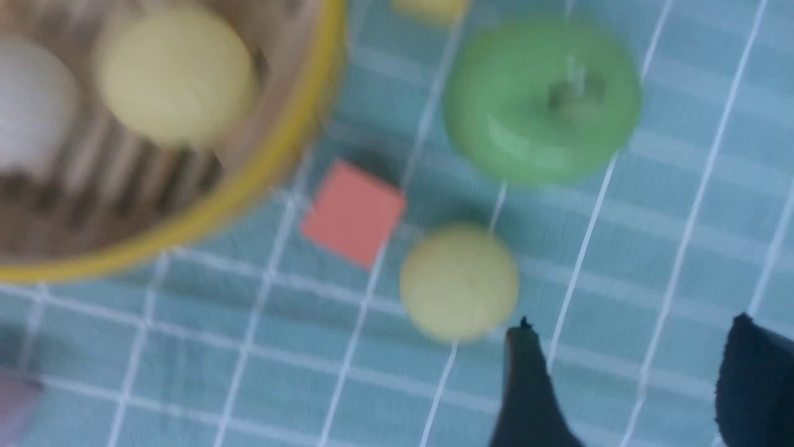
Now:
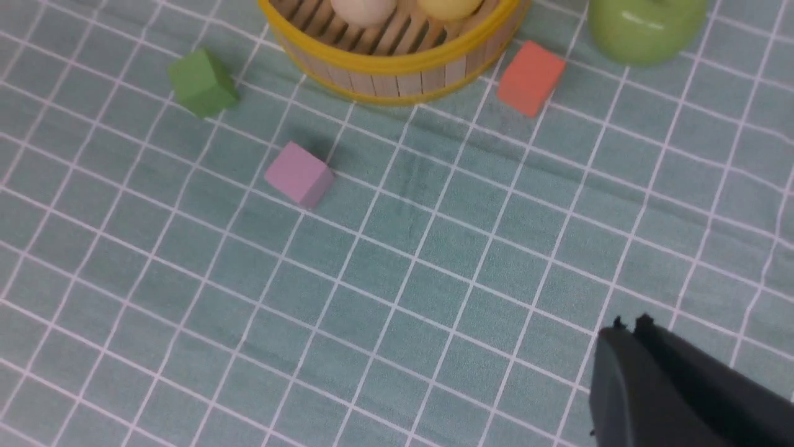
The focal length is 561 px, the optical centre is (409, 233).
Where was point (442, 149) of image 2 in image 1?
[222, 321]
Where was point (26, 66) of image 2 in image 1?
out of view
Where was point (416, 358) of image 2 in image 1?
out of view
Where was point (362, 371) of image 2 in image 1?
out of view
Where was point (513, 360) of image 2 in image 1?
out of view
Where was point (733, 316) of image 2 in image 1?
out of view
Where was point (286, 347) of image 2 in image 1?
out of view
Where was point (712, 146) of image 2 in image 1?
[635, 276]
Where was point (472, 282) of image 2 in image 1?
out of view
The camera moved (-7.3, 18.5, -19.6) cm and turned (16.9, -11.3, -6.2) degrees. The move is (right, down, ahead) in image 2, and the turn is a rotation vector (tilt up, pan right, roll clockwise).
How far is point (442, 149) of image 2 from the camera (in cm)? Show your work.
Match in image 1: (222, 321)
Lens distortion: small
Corrected for the turn = (222, 321) rotated by (-16.9, 11.3, 6.2) degrees = (311, 479)
Parallax in y = 479 − 149 = 330 px
Pixels from centre = 479 − 233 = 246 px
Depth = (focal length × move down − pixels from centre × move ahead) ÷ parallax = (561 × 18.5 − 246 × (-19.6)) ÷ 330 = (10378.5 − (-4821.6)) ÷ 330 = 15200.1 ÷ 330 = 46.1 cm
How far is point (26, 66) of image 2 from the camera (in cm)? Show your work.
Match in image 1: out of view, so can't triangulate
Depth ≈ 52.5 cm
